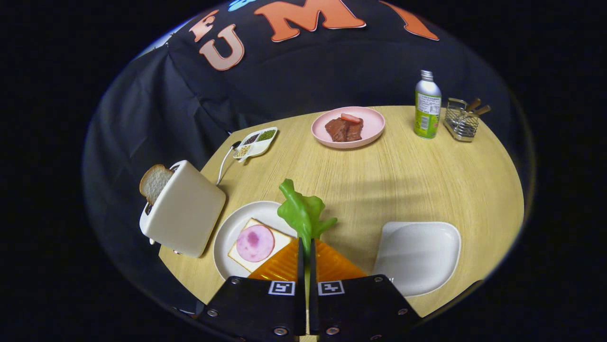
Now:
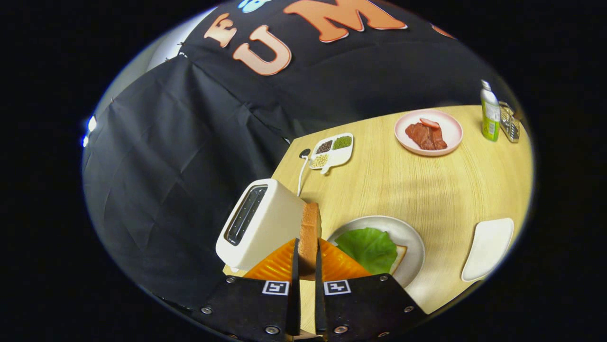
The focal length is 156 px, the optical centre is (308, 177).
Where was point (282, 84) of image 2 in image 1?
[232, 79]
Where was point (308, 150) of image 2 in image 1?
[239, 142]
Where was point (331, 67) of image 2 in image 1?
[276, 64]
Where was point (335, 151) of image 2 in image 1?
[258, 143]
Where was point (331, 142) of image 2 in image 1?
[258, 135]
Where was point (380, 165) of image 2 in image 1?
[291, 156]
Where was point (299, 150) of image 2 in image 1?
[232, 142]
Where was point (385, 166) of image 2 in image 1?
[295, 157]
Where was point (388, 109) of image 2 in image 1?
[323, 107]
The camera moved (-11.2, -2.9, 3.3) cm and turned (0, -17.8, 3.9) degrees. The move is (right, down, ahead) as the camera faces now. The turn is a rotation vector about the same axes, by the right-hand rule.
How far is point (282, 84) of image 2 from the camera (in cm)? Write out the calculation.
Match in image 1: (232, 79)
Lens distortion: too large to triangulate
Depth ≈ 66.2 cm
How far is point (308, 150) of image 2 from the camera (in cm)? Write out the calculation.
Match in image 1: (239, 142)
Lens distortion: too large to triangulate
Depth ≈ 65.0 cm
